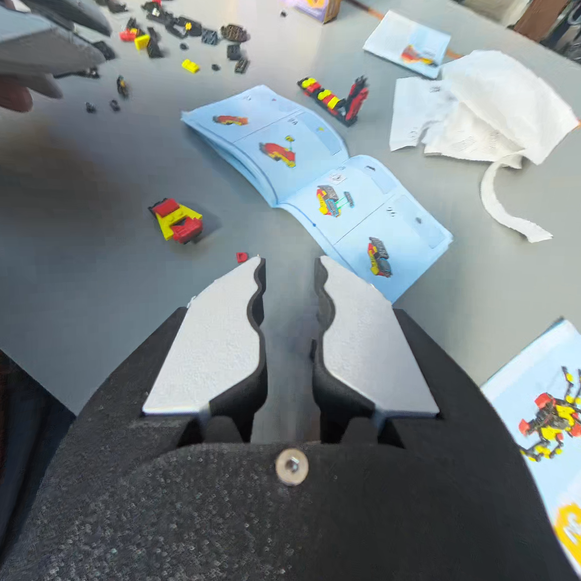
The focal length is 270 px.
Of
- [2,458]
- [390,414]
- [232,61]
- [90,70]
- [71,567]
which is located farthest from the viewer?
[232,61]

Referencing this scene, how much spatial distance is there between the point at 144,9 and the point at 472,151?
411 millimetres

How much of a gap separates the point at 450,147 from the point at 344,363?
0.301 m

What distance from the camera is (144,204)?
8.47 inches

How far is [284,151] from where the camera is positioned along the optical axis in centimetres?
23.2

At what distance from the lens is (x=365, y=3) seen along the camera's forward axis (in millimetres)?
396

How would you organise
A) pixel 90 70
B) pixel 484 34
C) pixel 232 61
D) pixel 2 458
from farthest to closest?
pixel 484 34, pixel 232 61, pixel 90 70, pixel 2 458

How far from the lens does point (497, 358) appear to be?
0.685 ft

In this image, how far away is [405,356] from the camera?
7.7 centimetres

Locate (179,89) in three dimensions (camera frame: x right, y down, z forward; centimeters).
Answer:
(-11.4, -20.8, 26.9)

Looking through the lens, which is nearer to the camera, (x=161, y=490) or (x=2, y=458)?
(x=161, y=490)

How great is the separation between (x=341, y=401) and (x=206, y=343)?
0.041 m

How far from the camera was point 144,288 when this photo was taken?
0.190m

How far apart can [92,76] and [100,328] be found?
0.851 ft

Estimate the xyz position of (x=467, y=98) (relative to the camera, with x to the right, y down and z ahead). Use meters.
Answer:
(0.178, -0.194, 0.262)

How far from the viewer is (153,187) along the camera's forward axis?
0.222m

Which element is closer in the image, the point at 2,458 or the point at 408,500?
the point at 408,500

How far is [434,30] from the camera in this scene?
1.295 feet

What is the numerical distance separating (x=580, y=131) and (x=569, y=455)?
409 mm

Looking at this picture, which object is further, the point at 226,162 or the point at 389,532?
the point at 226,162

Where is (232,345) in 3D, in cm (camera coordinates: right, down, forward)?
(-1.7, 1.6, 7.9)

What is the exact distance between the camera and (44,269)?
0.608ft

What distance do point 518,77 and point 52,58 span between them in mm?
387
